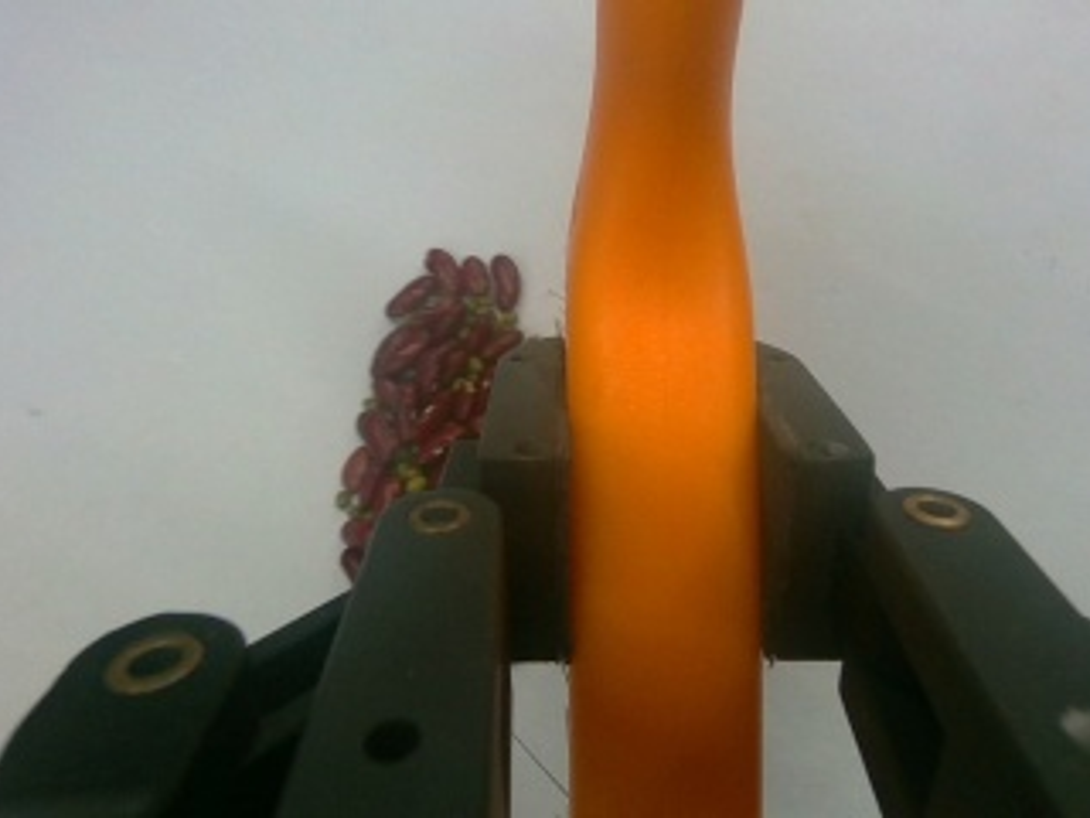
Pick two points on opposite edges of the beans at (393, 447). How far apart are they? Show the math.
Actual size ≈ 9.2 cm
Edge pixels: (341, 558), (482, 263)
Apparent size = sqrt((482 - 341)^2 + (558 - 263)^2) = 327 px
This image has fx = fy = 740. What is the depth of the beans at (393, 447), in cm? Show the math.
Depth = focal length * actual size / apparent size = 740 * 9.2 / 327 = 20.8 cm
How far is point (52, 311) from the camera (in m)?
0.229
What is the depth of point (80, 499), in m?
0.211
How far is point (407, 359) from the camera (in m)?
0.212
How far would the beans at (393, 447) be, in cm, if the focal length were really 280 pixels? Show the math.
Depth = focal length * actual size / apparent size = 280 * 9.2 / 327 = 7.9 cm
